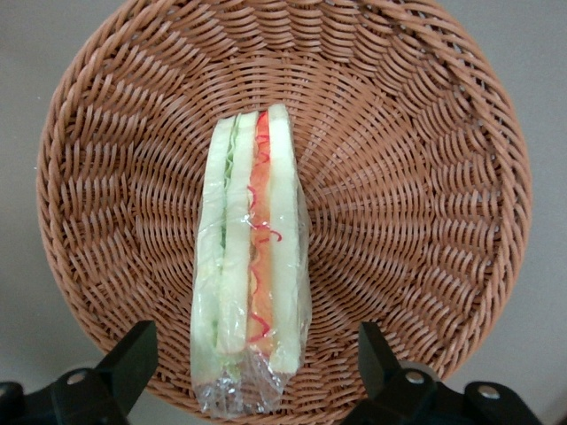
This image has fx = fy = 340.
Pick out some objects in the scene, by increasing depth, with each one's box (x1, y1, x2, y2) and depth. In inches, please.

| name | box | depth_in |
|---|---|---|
| wrapped sandwich | [190, 104, 311, 418] | 5.9 |
| brown wicker basket | [37, 0, 531, 424] | 9.1 |

